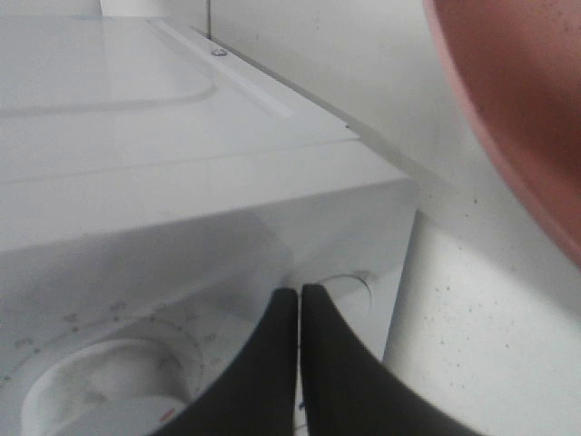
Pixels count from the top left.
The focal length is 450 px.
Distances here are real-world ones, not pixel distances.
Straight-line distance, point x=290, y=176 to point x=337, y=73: 9.0 cm.
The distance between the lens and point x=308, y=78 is 21.6 cm.
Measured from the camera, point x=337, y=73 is 19.5 cm away.
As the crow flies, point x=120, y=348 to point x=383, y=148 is 11.4 cm.
